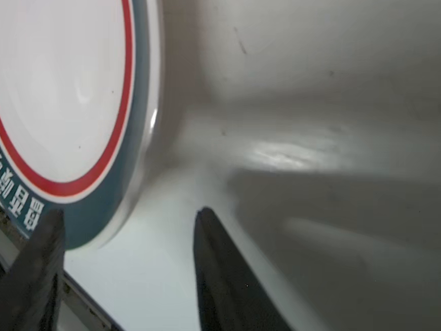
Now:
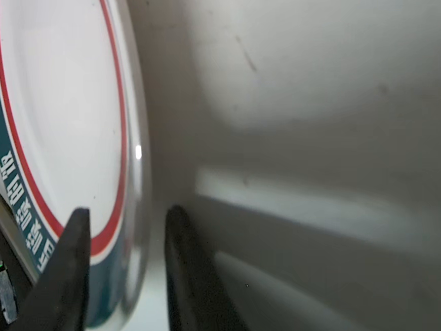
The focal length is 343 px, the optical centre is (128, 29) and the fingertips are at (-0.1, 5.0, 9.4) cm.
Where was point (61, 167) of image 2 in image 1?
[42, 122]
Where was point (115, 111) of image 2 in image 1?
[118, 72]
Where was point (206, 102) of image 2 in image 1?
[202, 72]
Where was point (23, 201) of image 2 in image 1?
out of view
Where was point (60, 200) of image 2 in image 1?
[38, 154]
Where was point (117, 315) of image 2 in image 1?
[101, 237]
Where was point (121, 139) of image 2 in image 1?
[122, 95]
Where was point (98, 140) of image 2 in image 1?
[93, 98]
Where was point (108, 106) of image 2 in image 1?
[110, 69]
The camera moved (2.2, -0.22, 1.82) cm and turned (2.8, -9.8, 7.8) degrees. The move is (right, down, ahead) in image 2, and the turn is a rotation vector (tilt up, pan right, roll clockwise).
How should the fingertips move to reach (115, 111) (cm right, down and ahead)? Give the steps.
Match in image 1: (118, 72)
Lens distortion: small
Corrected for the turn = (118, 72) rotated by (-2.8, 9.8, -7.8) degrees = (184, 87)
Parallax in x = 184 - 115 = 69 px
Pixels from centre = 184 - 128 = 56 px
Depth = (focal length · move right - pixels from centre · move ahead) / parallax = (343 · 2.2 - 56 · 1.82) / 69 = (754.6 - 101.92) / 69 = 652.68 / 69 = 9.5 cm
Right of the camera ≈ -0.4 cm
Down from the camera ≈ 2.1 cm
Offset = (right, down, depth) - fingertips = (-0.4, 2.1, 9.5) - (-0.1, 5.0, 9.4) = (-0.3, -2.9, 0.1) cm
Is that point where the fingertips would close? no
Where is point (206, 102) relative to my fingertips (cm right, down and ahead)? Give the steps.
Match in image 1: (202, 72)
Lens distortion: small
Corrected for the turn = (202, 72) rotated by (-2.8, 9.8, -7.8) degrees = (274, 77)
Parallax in x = 274 - 206 = 68 px
Pixels from centre = 274 - 128 = 146 px
Depth = (focal length · move right - pixels from centre · move ahead) / parallax = (343 · 2.2 - 146 · 1.82) / 68 = (754.6 - 265.72) / 68 = 488.88 / 68 = 7.2 cm
Right of the camera = (x - centre x) · depth / focal length = (206 - 128) · 7.2 / 343 = 1.6 cm
Down from the camera = (y - centre y) · depth / focal length = (102 - 29) · 7.2 / 343 = 1.5 cm
Offset = (right, down, depth) - fingertips = (1.6, 1.5, 7.2) - (-0.1, 5.0, 9.4) = (1.7, -3.5, -2.2) cm
Is that point where the fingertips would close? no
